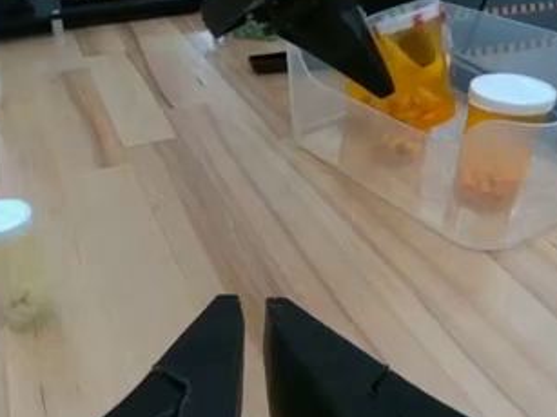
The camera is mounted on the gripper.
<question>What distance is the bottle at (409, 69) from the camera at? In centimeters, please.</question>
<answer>36.0</answer>
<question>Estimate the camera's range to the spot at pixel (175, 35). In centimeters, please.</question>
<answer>66.7</answer>
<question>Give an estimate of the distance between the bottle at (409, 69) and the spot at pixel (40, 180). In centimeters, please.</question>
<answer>25.3</answer>
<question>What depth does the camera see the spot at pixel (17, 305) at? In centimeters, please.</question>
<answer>27.1</answer>
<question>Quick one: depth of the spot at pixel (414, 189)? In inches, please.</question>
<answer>14.4</answer>
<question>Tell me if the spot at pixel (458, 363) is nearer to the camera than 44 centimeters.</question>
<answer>yes</answer>
